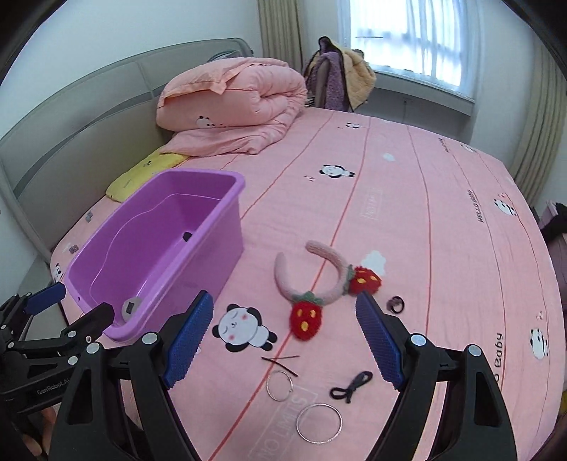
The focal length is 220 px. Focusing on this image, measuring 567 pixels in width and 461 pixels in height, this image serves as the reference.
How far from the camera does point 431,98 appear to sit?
1.499 m

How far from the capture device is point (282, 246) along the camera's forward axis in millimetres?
513

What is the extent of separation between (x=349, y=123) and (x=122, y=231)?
4.086 feet

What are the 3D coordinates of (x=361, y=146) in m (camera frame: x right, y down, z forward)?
(0.346, -0.431, 0.879)

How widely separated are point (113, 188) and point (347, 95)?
1.603 metres

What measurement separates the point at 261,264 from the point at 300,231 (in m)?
0.133

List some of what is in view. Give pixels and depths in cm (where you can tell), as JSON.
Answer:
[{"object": "hairpin", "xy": [277, 363], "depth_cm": 32.8}, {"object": "black tie", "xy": [351, 387]}, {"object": "strawberry headband", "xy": [306, 319], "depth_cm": 34.7}]

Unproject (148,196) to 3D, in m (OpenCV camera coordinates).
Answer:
(-0.320, -0.105, 0.432)

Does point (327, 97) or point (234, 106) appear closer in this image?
point (234, 106)

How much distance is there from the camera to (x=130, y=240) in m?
0.403

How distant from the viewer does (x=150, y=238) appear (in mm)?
458

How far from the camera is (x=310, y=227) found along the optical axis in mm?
548

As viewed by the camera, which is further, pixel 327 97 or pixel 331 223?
pixel 327 97

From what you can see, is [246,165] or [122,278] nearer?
[122,278]

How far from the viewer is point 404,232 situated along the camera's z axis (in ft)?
1.679

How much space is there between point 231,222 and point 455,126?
2.876 metres

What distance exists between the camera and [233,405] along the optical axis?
276mm

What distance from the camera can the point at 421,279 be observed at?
41.3cm
